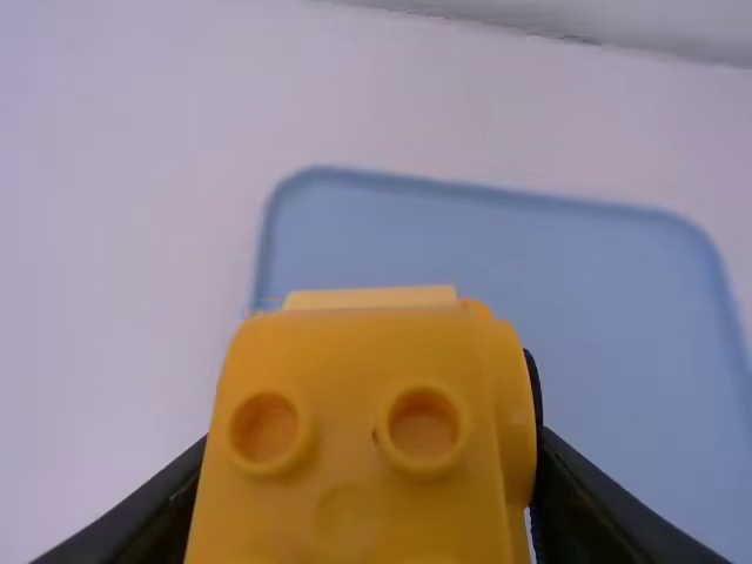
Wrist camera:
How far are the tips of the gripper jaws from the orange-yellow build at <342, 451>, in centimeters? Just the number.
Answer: 3.2
